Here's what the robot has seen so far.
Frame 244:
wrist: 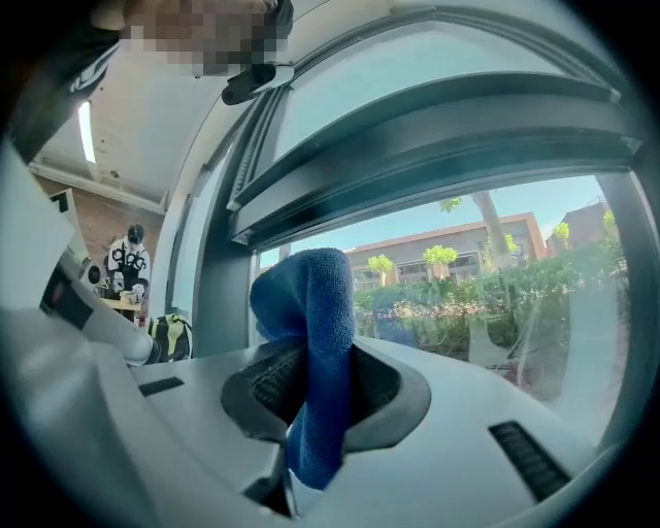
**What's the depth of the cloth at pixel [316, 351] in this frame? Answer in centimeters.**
around 8.2 cm

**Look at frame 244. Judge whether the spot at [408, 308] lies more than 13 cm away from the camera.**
yes

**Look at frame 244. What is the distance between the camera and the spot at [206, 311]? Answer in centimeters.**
around 26.5 cm

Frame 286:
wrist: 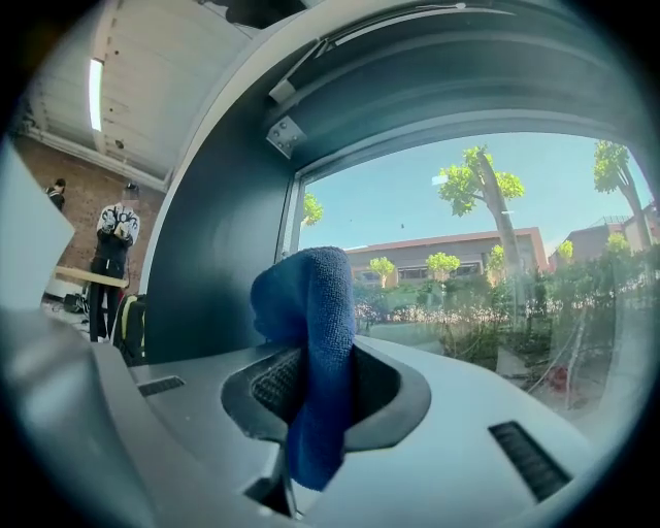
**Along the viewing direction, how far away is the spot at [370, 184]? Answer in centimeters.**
around 17.0 cm

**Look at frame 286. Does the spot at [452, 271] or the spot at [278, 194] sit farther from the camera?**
the spot at [278, 194]

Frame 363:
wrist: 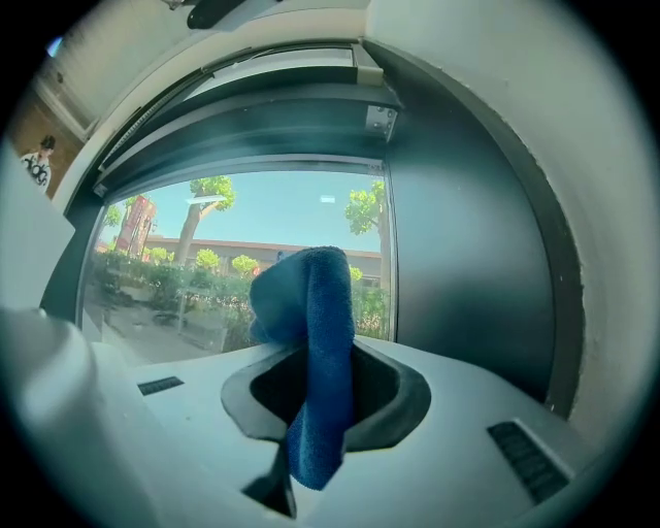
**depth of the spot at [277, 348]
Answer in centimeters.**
around 8.2 cm

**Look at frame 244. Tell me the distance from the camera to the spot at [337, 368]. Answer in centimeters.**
around 7.8 cm

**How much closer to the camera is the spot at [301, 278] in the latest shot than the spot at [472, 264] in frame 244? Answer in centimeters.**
6.8 cm

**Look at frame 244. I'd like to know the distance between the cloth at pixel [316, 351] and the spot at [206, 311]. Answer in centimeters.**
around 31.4 cm

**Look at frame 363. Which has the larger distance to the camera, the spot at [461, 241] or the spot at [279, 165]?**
the spot at [279, 165]

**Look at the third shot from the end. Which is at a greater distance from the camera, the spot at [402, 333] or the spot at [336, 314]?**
the spot at [402, 333]

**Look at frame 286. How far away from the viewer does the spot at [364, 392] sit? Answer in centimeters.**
around 7.2 cm

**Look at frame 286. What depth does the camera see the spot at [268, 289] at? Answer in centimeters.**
around 10.5 cm

